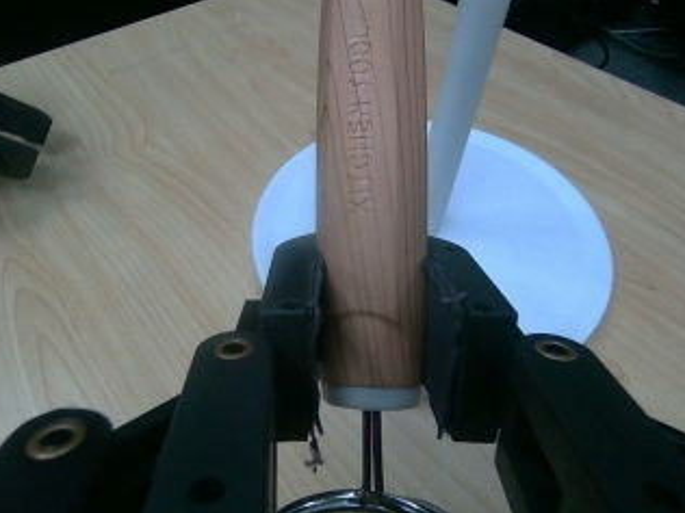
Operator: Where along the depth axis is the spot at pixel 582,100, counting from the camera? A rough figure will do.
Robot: It's about 39 cm away.
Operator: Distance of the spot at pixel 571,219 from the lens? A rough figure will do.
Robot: It's 29 cm away.
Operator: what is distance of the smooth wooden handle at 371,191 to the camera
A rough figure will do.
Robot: It's about 9 cm away.
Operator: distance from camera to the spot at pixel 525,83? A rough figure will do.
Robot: That's 40 cm.
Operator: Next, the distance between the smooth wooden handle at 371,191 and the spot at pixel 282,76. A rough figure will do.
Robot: About 36 cm apart.
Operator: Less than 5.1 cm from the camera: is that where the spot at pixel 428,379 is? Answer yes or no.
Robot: No
